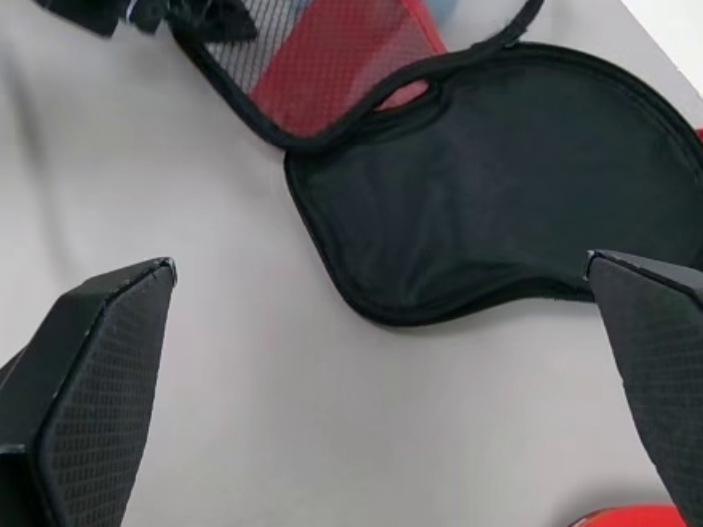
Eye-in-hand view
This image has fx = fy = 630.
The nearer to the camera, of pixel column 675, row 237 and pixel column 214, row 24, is pixel column 214, row 24.
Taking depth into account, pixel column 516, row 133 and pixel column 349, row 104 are 3.8in apart.
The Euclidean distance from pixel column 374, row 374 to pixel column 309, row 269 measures 2.0in.
